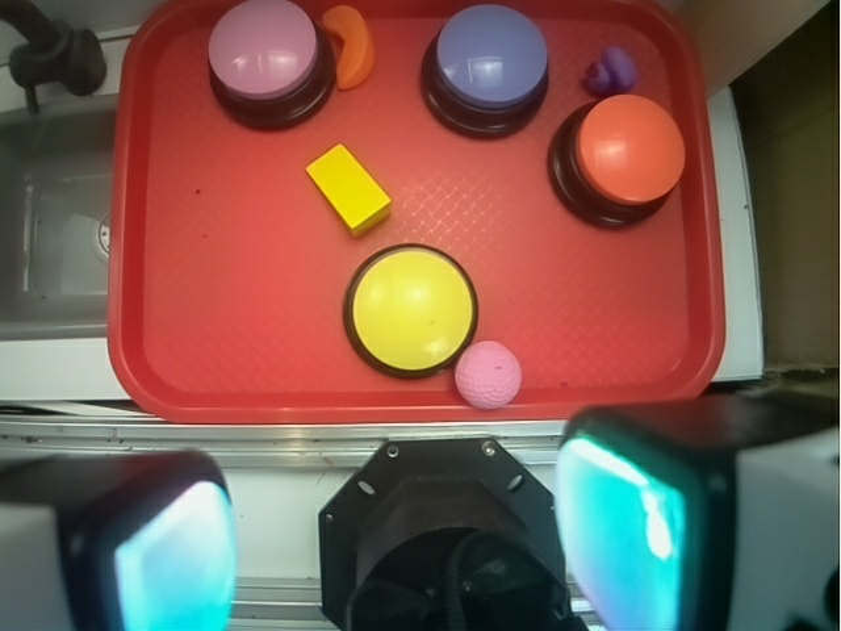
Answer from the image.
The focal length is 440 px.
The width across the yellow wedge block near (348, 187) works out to 1.2 inches.
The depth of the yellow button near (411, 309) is 10.0 inches.
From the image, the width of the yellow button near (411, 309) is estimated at 3.2 inches.
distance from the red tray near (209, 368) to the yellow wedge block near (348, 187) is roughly 6.0 inches
